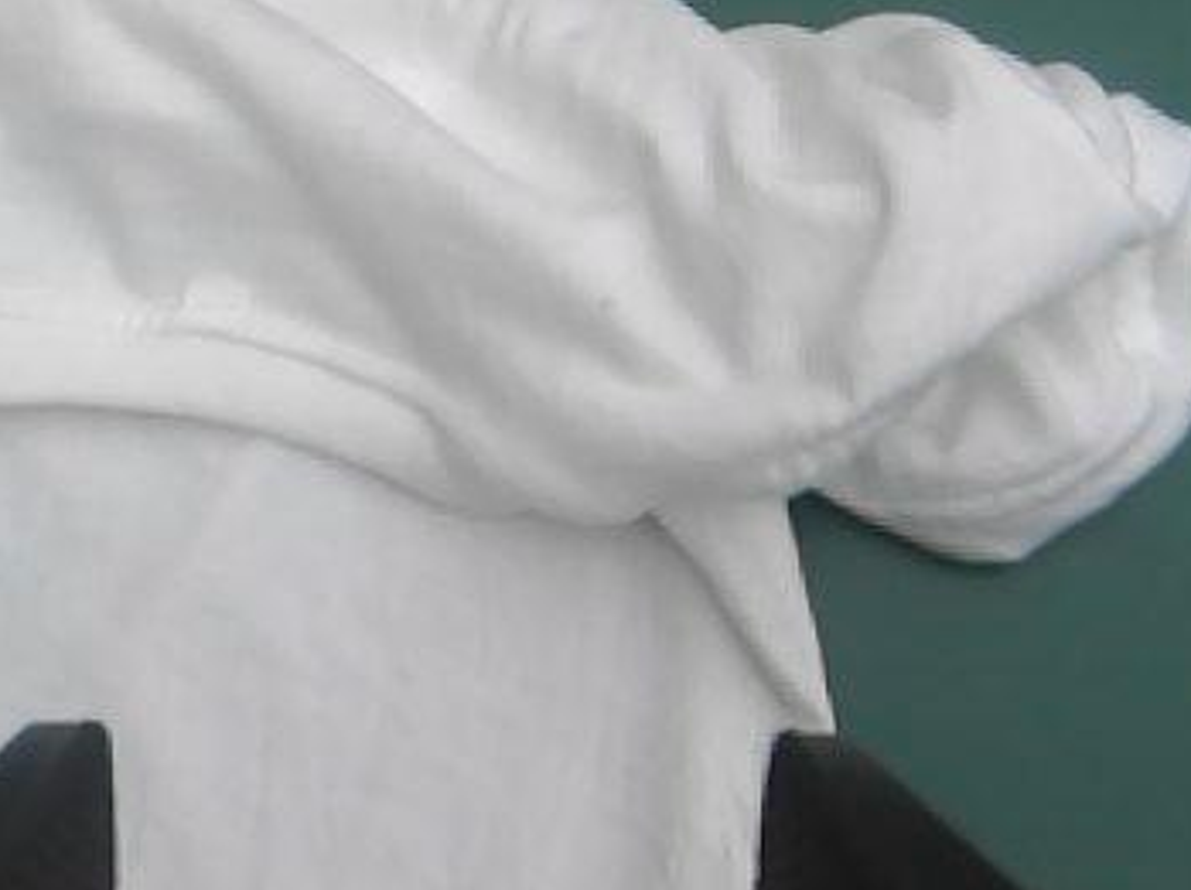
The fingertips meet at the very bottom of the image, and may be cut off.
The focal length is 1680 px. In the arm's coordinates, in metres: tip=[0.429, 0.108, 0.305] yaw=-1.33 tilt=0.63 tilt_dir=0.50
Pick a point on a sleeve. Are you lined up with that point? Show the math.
Sleeve: at (513, 236)
Where the gripper would land if it went straight down: (619, 840)
Offset right in the image ≈ -0.020 m
Offset up in the image ≈ 0.122 m
Image right, in the arm's axes = (cos(yaw), sin(yaw)) = (cos(-1.33), sin(-1.33)) = (0.238, -0.971)
Image up, in the arm's axes = (-sin(yaw), cos(yaw)) = (0.971, 0.238)
Move = offset right × image right + offset up × image up = -0.020 × (0.238, -0.971) + 0.122 × (0.971, 0.238) = (0.114, 0.048) m
Goal = tip + move = (0.429, 0.108) + (0.114, 0.048) = (0.543, 0.156) m
Length of the move = √(0.114² + 0.048²) = 0.124 m
Lined up (within 0.02 m)? 0.124 ≥ 0.02, so no
